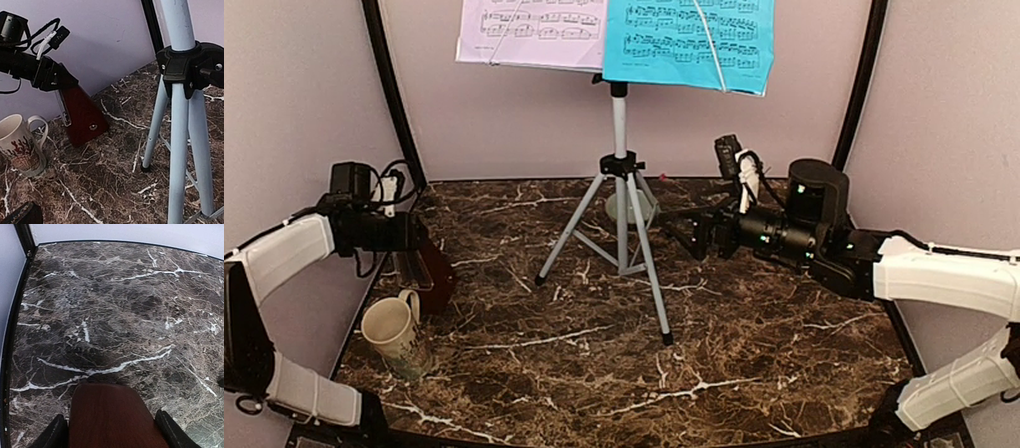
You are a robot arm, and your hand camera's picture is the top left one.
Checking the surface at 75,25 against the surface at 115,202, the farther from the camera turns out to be the surface at 75,25.
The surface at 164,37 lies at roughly 85 cm from the camera.
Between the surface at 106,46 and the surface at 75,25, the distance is 14 cm.
